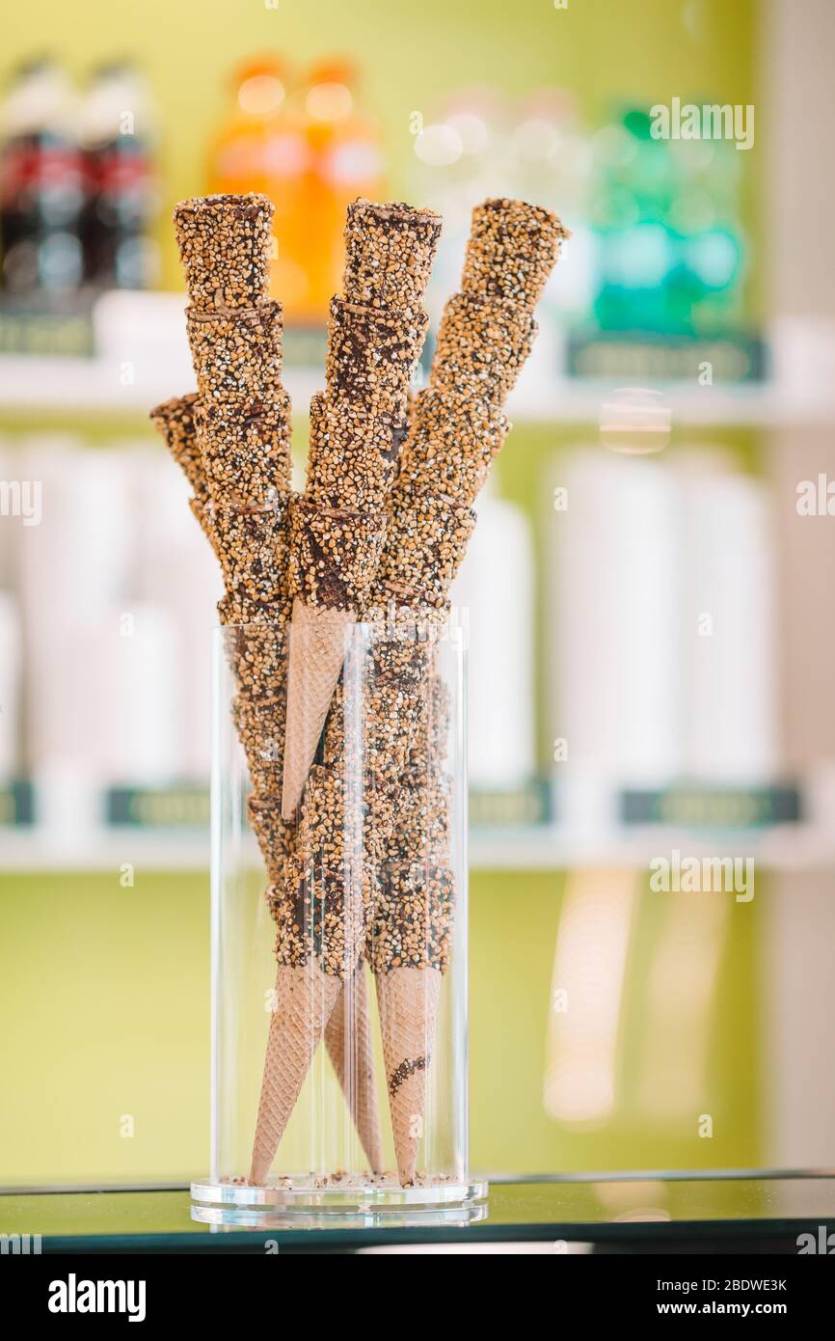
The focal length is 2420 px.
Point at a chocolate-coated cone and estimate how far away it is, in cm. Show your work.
Position in the image: (406, 1054)
Edge pixels: (406, 1186), (409, 969)
Size in pixels = sqrt((409 - 406)^2 + (1186 - 969)^2) = 217 px
True size: about 10.1 cm
Depth = focal length * true size / size in pixels = 2420 * 10.1 / 217 = 112.6 cm
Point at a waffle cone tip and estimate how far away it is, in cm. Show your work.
Position in the image: (309, 690)
Edge pixels: (287, 818), (325, 606)
Size in pixels = sqrt((325 - 287)^2 + (818 - 606)^2) = 215 px
True size: about 10.1 cm
Depth = focal length * true size / size in pixels = 2420 * 10.1 / 215 = 113.7 cm
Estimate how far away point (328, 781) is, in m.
1.13
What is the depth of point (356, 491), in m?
1.14
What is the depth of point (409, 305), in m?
1.15
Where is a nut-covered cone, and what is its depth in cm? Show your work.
Position in the image: (289, 1053)
Edge pixels: (255, 1185), (313, 959)
Size in pixels = sqrt((313 - 255)^2 + (1185 - 959)^2) = 233 px
True size: about 10.8 cm
Depth = focal length * true size / size in pixels = 2420 * 10.8 / 233 = 112.2 cm
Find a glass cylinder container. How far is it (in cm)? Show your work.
Position in the image: (342, 931)
Edge pixels: (336, 1220), (342, 630)
Size in pixels = sqrt((342 - 336)^2 + (1220 - 630)^2) = 590 px
True size: about 27.6 cm
Depth = focal length * true size / size in pixels = 2420 * 27.6 / 590 = 113.2 cm
